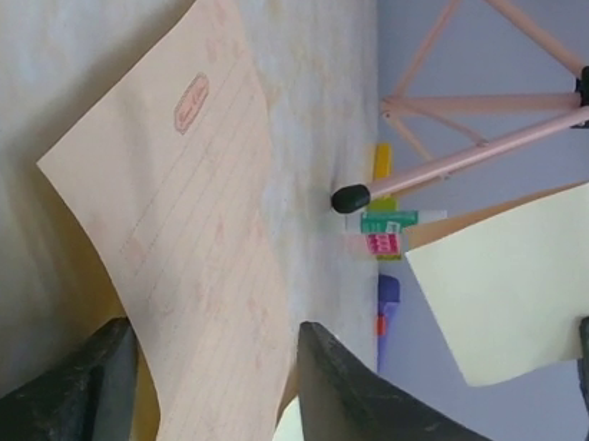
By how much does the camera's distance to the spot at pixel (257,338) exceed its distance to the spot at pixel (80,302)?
13.2 cm, approximately.
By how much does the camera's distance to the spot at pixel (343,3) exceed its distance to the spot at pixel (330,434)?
43.4 cm, approximately.
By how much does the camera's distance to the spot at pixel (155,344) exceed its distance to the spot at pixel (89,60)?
2.3 cm, approximately.
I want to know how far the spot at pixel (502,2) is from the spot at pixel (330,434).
Close to 63.0 cm.
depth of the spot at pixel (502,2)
About 64.6 cm.
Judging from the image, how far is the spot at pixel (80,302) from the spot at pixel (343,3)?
Just about 45.0 cm.
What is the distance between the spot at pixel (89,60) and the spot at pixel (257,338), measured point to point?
Best guess: 15.9 cm.
